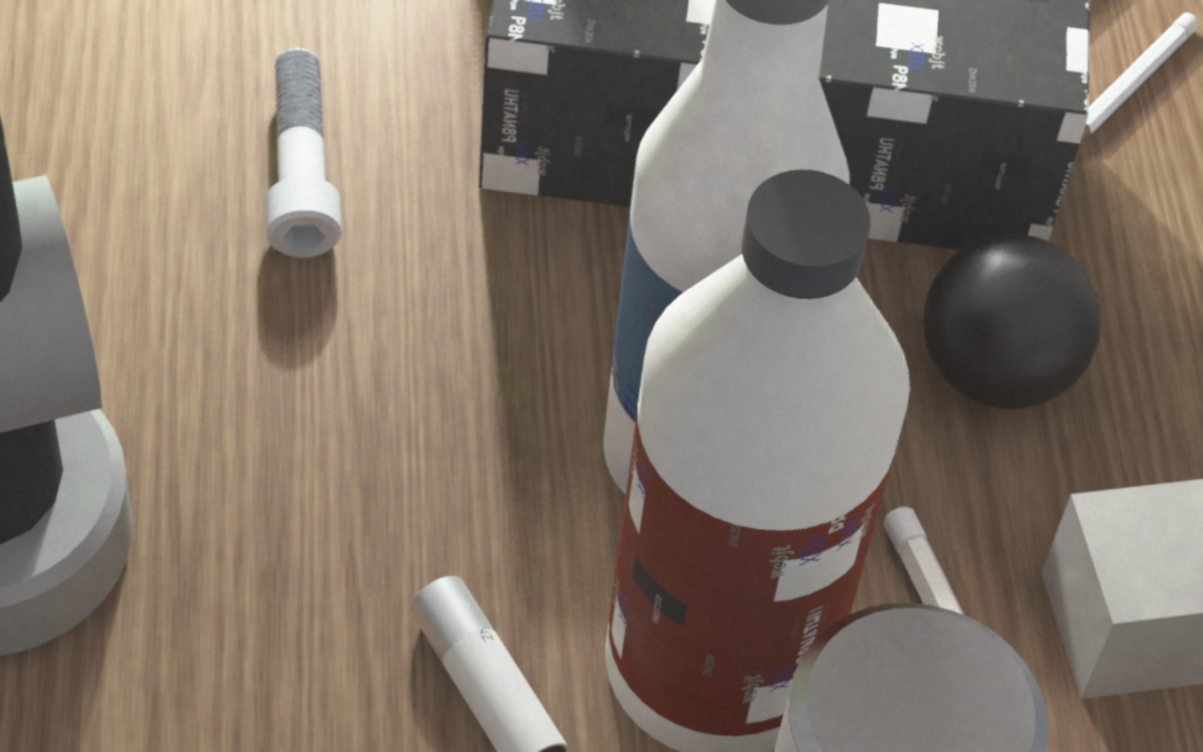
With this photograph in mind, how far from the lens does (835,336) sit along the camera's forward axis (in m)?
0.675

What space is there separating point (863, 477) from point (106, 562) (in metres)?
0.244

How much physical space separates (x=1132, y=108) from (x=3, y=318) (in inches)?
17.26

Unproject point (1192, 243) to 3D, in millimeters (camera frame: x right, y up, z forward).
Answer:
(204, 45, 939)

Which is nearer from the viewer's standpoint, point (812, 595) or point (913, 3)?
point (812, 595)

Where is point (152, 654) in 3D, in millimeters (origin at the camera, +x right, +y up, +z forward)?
(-135, -84, 819)

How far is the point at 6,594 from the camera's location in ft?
2.590

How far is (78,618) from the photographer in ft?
2.682

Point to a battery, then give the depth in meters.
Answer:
(483, 669), 0.803 meters

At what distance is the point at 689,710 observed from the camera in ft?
2.595

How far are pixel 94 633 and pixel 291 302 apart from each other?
0.451 ft

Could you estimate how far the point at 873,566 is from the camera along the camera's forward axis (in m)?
0.854

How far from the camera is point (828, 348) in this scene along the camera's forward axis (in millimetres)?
675

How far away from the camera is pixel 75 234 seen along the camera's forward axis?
2.985 feet

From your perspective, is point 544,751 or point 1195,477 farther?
point 1195,477

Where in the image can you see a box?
(894, 80)

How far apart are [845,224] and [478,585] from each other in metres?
0.231

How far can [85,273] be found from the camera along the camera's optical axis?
35.46 inches

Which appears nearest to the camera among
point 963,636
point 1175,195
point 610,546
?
point 963,636
